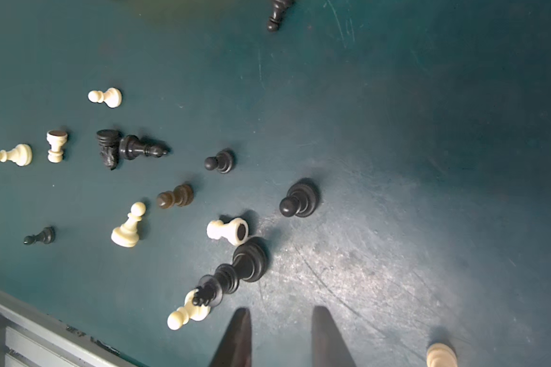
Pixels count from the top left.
find the forward offset of the black pawn at x=301, y=200 from the fingertips along the gripper's axis
A. 10.7 cm
B. 5.0 cm
C. 2.3 cm
D. 22.7 cm

A.

Is the cream-white pawn at x=124, y=236 still farther away than 10 cm along the line the tool tip is pointing?
A. Yes
B. No

A.

Camera view: the cream-white pawn at x=124, y=236 left or right of the gripper?
A. right
B. left

B.

Is the black pawn at x=301, y=200 located at the right of the gripper, in this picture?
A. Yes
B. No

A.

